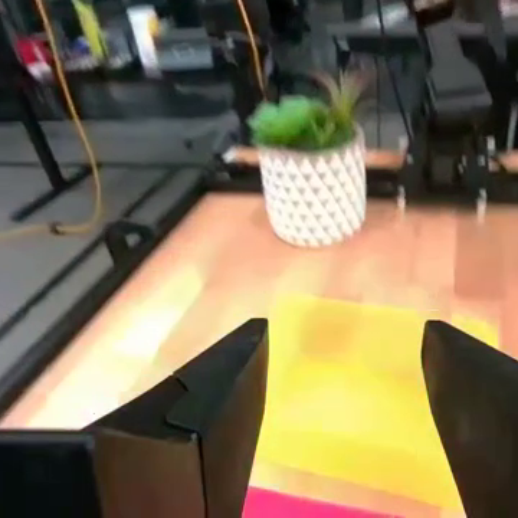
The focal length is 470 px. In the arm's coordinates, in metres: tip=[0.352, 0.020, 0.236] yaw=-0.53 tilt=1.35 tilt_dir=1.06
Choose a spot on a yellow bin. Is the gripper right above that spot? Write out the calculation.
Yellow bin: at (344, 359)
Spot straight below the gripper: below the picture
Offset right in the picture ≈ 0.008 m
Offset up in the picture ≈ 0.228 m
Picture right, in the arm's axes = (cos(yaw), sin(yaw)) = (cos(-0.53), sin(-0.53)) = (0.863, -0.506)
Picture up, in the arm's axes = (-sin(yaw), cos(yaw)) = (0.506, 0.863)
Move = offset right · picture right + offset up · picture up = 0.008 · (0.863, -0.506) + 0.228 · (0.506, 0.863) = (0.122, 0.193) m
New position = tip + move = (0.352, 0.020) + (0.122, 0.193) = (0.474, 0.213) m
Distance to move = √(0.122² + 0.193²) = 0.228 m
Lined up (within 0.02 m)? 0.228 ≥ 0.02, so no
